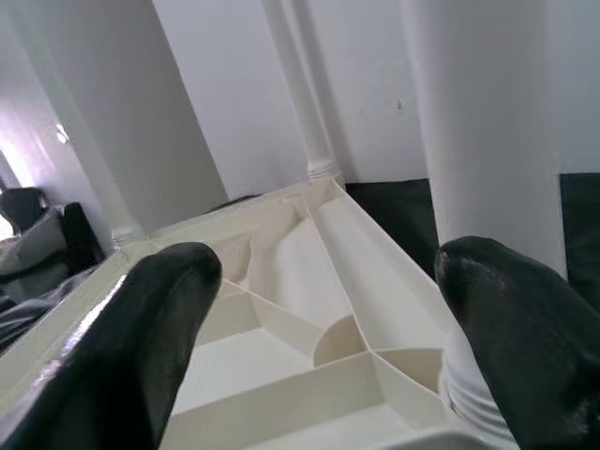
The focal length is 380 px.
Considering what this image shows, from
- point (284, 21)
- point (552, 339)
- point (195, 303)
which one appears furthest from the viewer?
point (284, 21)

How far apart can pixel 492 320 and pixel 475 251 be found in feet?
0.052

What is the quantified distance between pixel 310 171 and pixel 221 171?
1.055 ft

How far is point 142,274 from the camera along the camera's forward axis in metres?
0.074

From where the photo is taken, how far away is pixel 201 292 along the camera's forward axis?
8.9 centimetres

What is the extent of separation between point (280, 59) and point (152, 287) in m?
0.559

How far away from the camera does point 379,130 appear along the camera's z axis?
0.541 meters

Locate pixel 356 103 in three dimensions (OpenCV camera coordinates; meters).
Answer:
(0.083, -0.169, 0.553)

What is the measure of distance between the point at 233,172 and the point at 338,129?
33.2 centimetres

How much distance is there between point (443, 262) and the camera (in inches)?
3.79

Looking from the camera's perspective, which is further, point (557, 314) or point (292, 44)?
point (292, 44)

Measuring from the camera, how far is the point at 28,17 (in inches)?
17.04

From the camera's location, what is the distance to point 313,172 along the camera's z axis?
24.34 inches

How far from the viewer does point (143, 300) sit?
6.7cm

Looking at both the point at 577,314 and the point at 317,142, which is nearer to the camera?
the point at 577,314

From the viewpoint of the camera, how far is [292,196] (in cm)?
56.9

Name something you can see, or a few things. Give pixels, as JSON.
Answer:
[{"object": "leg", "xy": [488, 121]}, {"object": "ribbed underside", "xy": [310, 308]}]

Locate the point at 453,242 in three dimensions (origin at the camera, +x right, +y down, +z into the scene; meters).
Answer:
(0.039, 0.006, 0.096)
